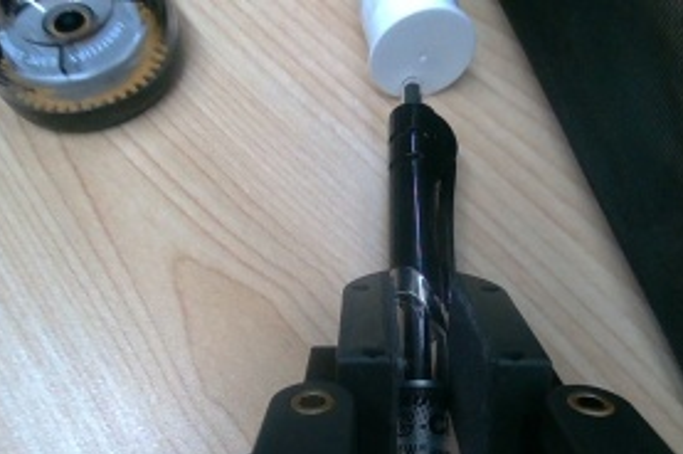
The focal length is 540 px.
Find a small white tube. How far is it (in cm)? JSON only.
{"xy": [413, 40], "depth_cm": 12.6}
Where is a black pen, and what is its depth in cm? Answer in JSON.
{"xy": [417, 235], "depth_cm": 9.8}
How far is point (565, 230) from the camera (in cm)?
12.9
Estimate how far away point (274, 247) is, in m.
0.125
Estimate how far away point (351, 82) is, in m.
0.145
